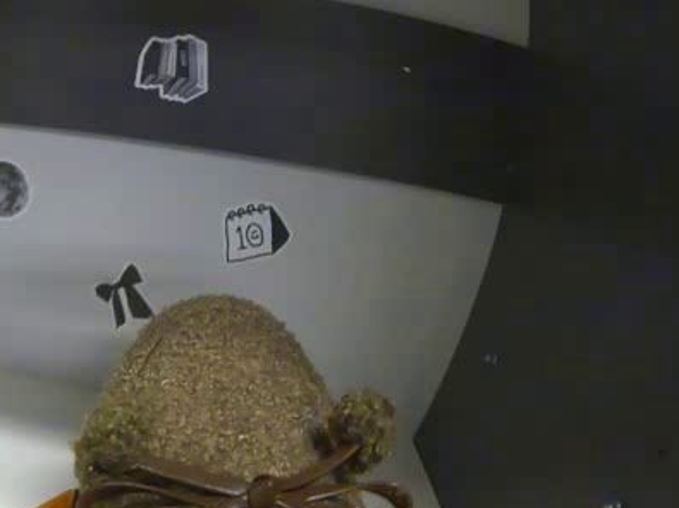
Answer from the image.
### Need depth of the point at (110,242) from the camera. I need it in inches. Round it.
About 13 in from the camera.

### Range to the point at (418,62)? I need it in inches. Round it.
The point at (418,62) sits about 13 in away.

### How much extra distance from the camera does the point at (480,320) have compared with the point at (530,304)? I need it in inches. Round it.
2 in farther.

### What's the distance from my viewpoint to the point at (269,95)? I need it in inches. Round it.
It's about 13 in away.

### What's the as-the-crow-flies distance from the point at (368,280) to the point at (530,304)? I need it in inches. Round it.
I get 4 in.

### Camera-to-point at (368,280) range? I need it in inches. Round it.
Its depth is about 15 in.

